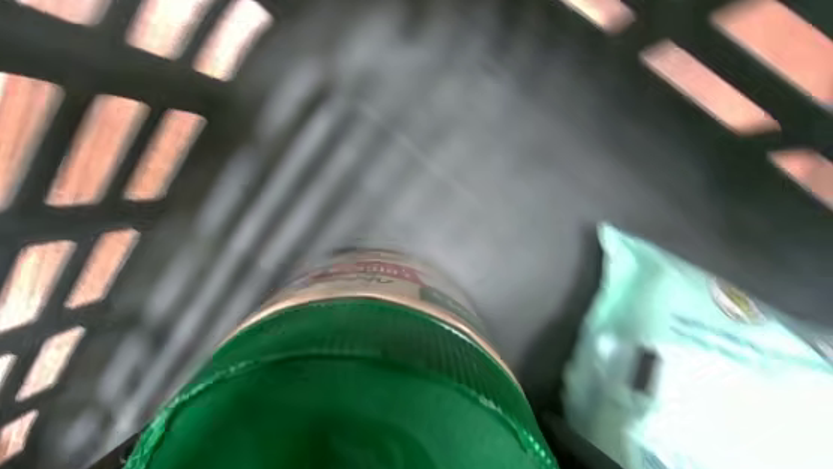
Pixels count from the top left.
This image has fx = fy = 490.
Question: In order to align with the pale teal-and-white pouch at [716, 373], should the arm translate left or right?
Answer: Right

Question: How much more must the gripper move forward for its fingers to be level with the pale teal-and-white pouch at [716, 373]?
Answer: 0.6 in

